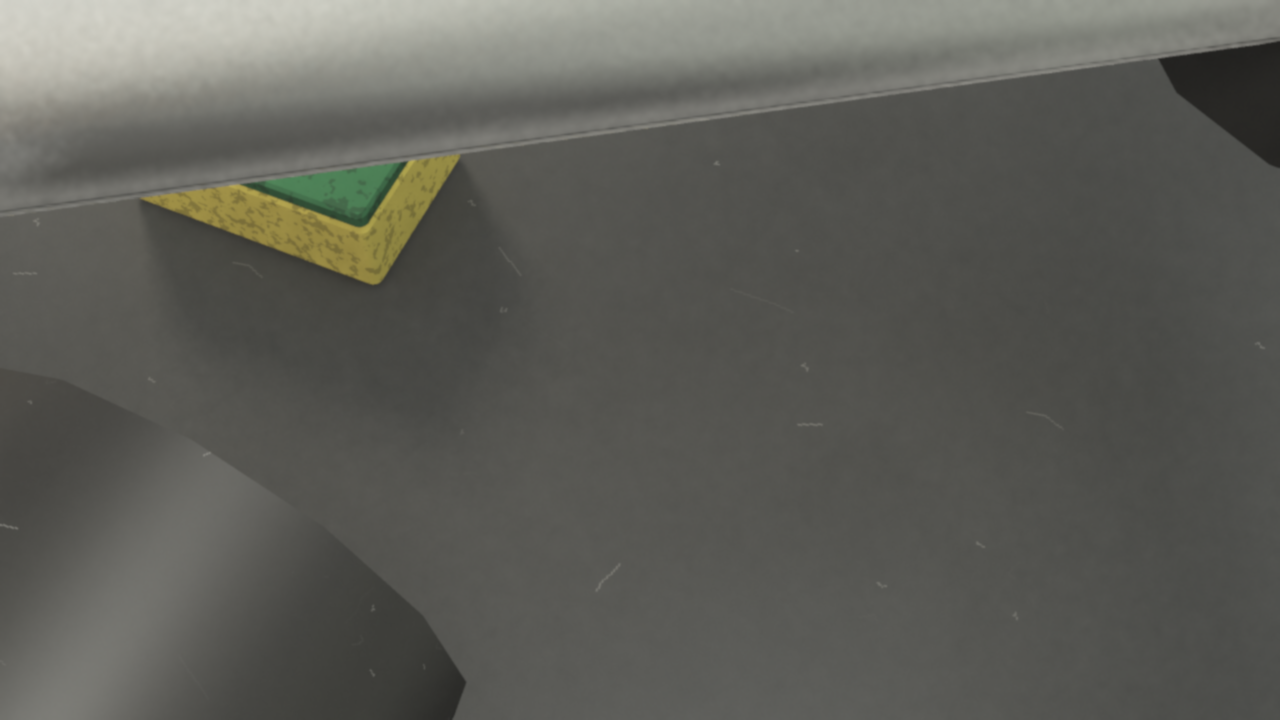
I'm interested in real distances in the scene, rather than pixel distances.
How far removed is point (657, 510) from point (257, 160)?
0.885 ft

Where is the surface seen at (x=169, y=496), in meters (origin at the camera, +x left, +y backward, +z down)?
(0.060, -0.204, 0.017)

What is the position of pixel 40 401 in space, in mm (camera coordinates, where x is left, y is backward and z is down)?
(79, -211, 5)

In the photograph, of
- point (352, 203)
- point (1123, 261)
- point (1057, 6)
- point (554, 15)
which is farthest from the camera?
point (1123, 261)

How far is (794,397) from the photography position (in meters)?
0.466

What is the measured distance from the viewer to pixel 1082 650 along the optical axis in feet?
1.393

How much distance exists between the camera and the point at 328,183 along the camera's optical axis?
46.2 cm

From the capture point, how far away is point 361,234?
0.463m

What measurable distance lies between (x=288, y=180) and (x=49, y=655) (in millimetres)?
286

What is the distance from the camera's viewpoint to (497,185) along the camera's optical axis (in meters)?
0.507

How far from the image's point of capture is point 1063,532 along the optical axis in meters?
0.443

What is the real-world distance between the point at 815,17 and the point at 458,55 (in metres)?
0.044

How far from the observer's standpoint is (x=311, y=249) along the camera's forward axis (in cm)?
48.2

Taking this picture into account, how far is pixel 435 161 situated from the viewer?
492mm

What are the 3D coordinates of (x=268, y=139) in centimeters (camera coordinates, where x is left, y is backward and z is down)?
(4.3, -18.6, -2.5)

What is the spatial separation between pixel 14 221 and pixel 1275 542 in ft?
1.262

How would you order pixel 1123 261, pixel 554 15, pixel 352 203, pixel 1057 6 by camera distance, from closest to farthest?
pixel 554 15 → pixel 1057 6 → pixel 352 203 → pixel 1123 261

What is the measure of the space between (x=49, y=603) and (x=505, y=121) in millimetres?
81

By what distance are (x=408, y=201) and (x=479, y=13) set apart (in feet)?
1.010

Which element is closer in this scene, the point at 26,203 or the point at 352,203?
the point at 26,203

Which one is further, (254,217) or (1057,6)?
(254,217)

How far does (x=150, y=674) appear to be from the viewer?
19.6 centimetres
